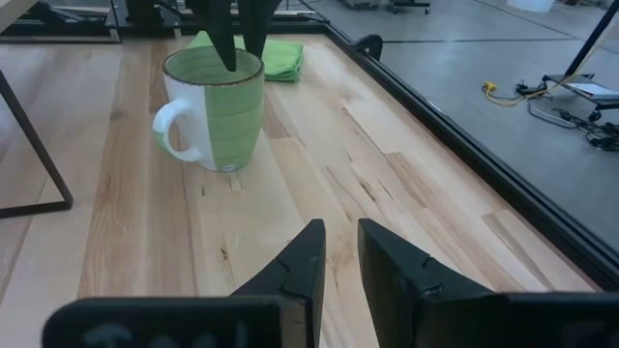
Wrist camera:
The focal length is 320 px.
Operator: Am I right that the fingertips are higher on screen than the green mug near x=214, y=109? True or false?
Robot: False
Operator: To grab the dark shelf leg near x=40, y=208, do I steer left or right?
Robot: left
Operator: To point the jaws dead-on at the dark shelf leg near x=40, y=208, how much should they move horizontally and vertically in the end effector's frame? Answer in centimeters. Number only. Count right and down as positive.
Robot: [-24.4, 6.5]
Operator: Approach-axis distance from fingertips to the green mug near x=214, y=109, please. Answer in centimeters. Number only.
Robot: 17.4
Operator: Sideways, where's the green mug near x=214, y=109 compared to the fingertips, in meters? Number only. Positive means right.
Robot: -0.093
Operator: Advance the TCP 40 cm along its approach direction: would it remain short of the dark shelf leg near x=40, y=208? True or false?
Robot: False
